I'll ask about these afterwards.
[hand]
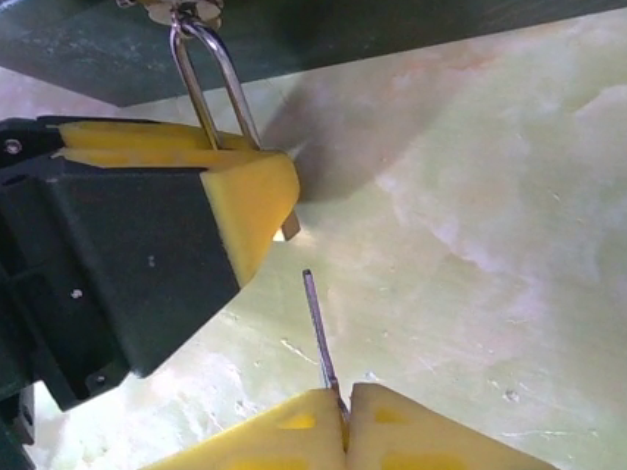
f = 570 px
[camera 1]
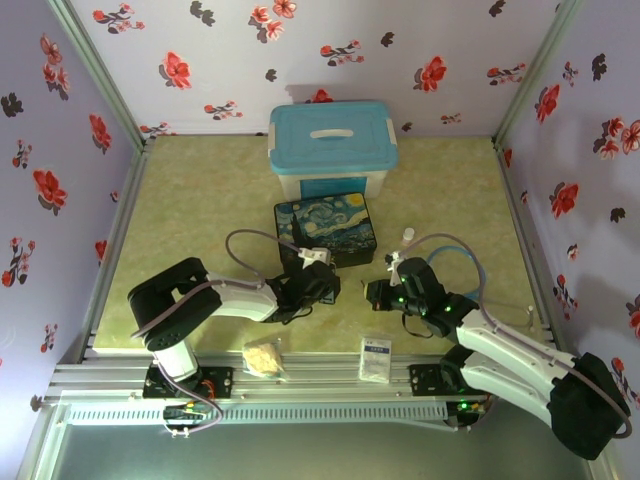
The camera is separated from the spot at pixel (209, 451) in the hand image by 7.4cm.
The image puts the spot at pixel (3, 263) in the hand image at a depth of 13.0cm.
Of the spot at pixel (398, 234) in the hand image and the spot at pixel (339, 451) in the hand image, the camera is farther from the spot at pixel (398, 234) in the hand image.
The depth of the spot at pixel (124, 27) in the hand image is 17.4cm.
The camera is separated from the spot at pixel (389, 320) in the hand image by 17.1cm.
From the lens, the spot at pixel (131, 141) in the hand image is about 17.8cm away.
